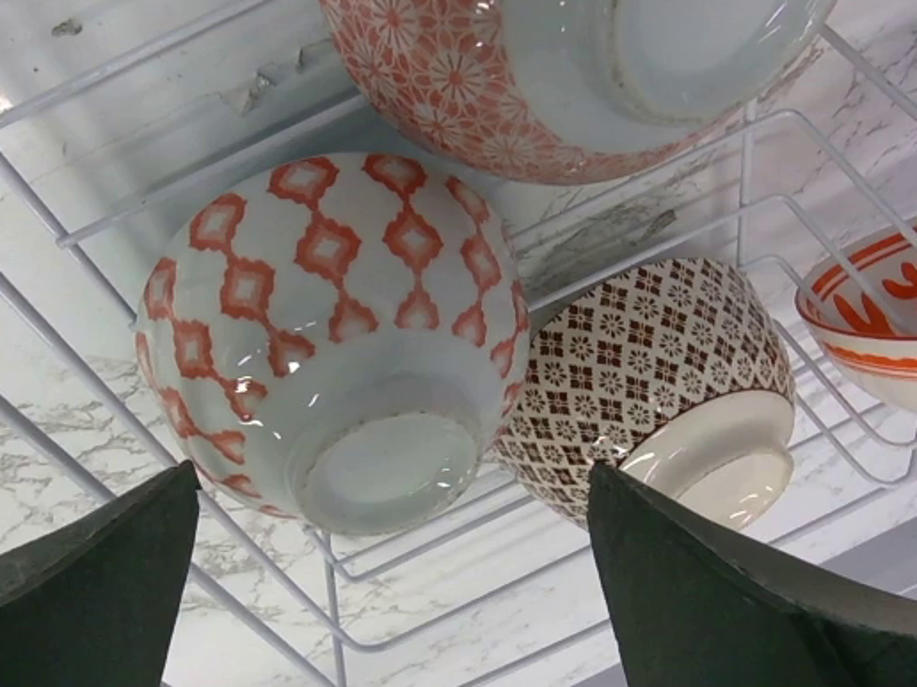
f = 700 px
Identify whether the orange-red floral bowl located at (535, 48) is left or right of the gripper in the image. right
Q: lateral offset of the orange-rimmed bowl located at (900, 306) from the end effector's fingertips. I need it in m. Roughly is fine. right: 0.19
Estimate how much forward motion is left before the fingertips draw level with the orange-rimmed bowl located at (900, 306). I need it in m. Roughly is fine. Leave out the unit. 0.11
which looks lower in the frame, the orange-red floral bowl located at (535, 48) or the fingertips the fingertips
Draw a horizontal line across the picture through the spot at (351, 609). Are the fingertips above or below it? above
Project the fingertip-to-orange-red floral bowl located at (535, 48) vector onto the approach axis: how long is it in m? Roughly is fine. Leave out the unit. 0.04
